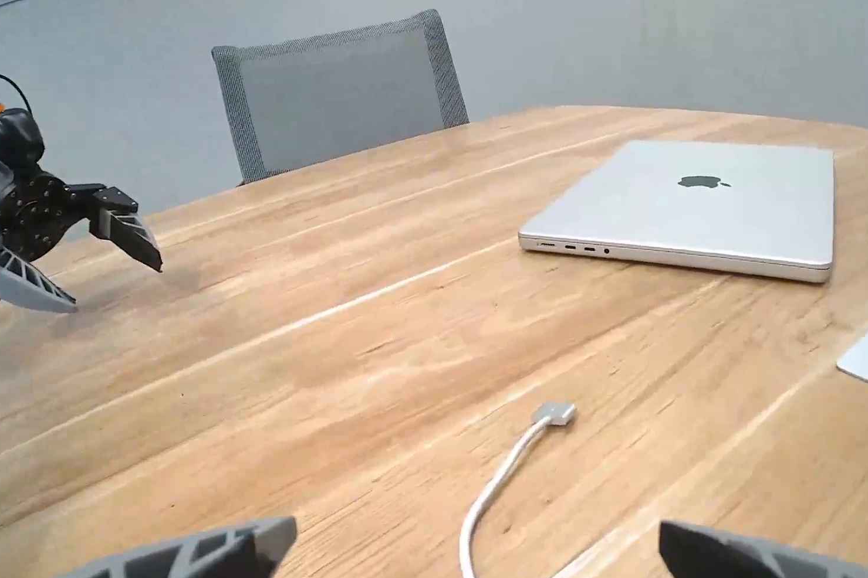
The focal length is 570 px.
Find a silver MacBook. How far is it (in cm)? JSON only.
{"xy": [686, 204], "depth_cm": 45.1}
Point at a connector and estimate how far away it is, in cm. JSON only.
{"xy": [560, 414], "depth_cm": 26.2}
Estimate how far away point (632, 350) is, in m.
0.31
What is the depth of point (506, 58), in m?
2.26
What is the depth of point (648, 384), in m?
0.29
